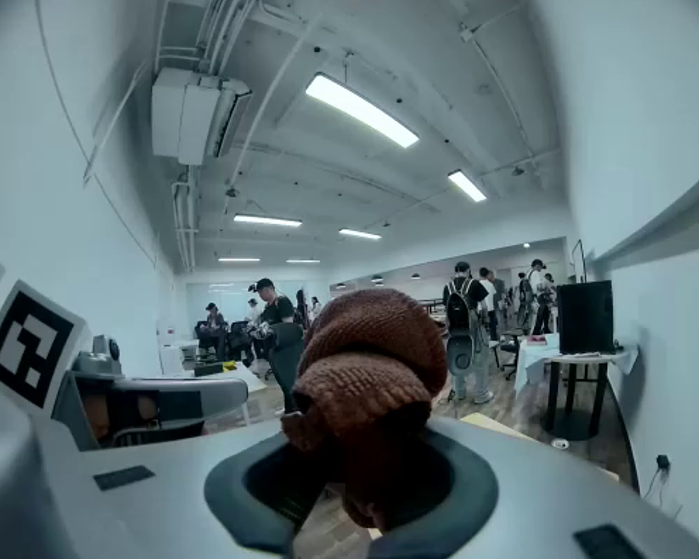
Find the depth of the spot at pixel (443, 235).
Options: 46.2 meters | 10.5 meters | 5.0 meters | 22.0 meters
5.0 meters

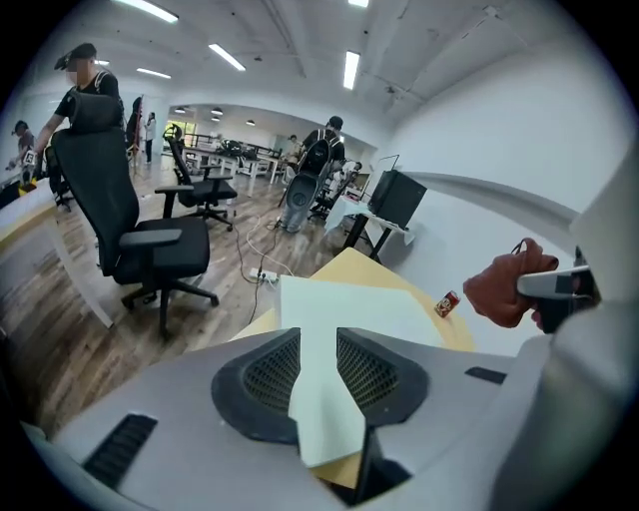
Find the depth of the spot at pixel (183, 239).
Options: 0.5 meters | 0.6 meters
0.6 meters

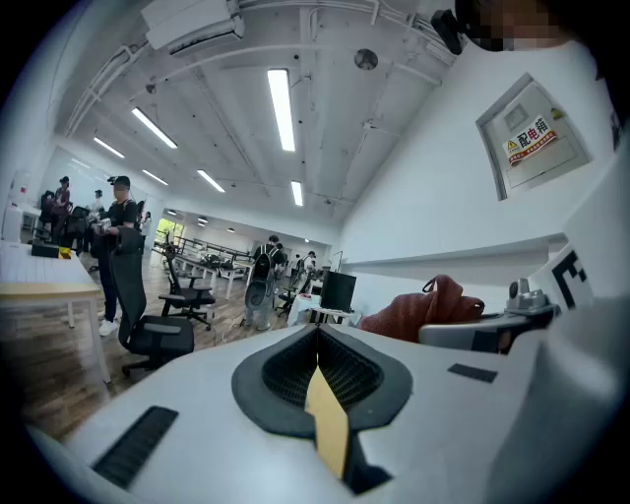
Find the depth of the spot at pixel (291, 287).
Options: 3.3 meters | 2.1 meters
3.3 meters

